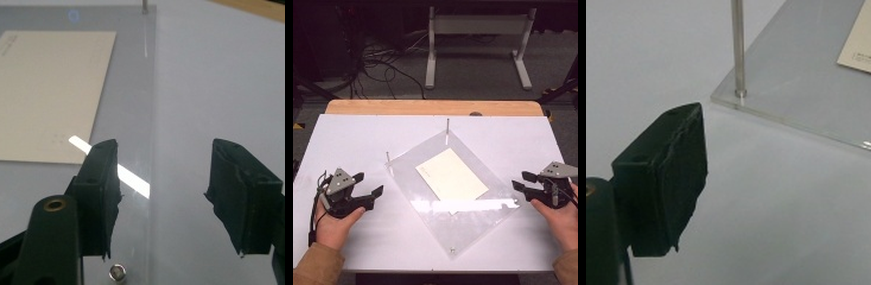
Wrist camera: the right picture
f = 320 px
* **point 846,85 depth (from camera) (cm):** 21.2
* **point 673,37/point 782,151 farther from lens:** point 673,37
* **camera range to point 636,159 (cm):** 7.7
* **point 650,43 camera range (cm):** 26.0
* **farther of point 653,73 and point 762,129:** point 653,73
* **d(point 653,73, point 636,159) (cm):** 16.9
